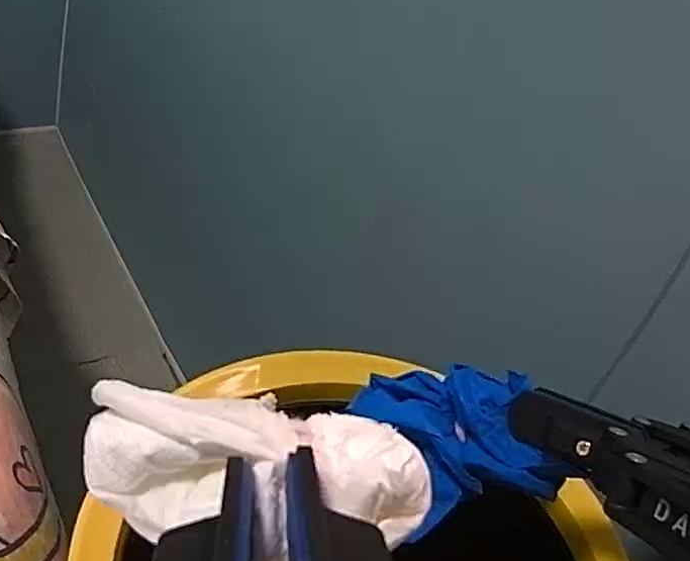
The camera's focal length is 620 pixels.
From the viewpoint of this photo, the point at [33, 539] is 283 mm away.
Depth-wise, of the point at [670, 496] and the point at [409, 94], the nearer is the point at [670, 496].
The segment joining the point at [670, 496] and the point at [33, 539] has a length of 302 mm.
